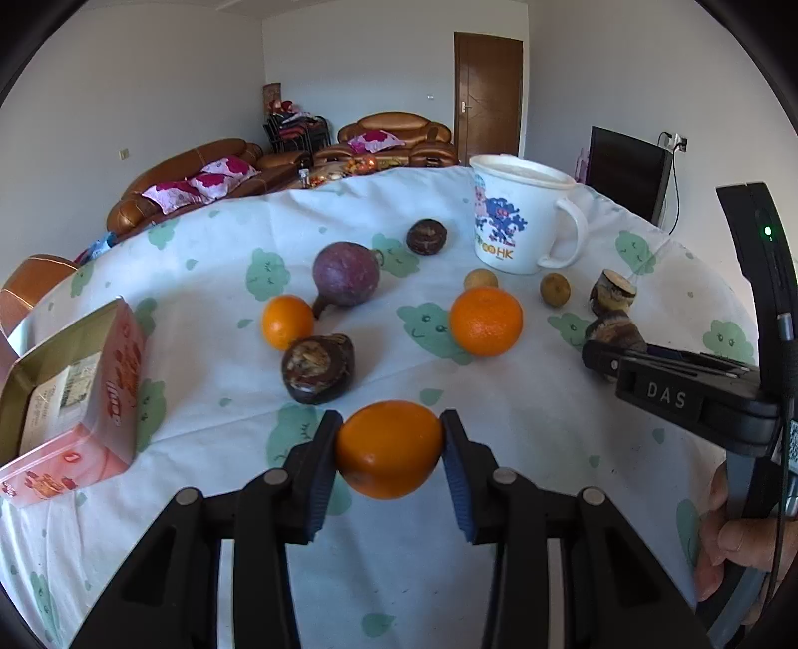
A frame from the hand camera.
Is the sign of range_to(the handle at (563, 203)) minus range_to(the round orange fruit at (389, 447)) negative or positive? Positive
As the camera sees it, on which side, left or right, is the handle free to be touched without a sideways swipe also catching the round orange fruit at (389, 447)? Right
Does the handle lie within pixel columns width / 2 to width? Yes
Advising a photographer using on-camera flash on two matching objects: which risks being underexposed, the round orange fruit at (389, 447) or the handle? The handle
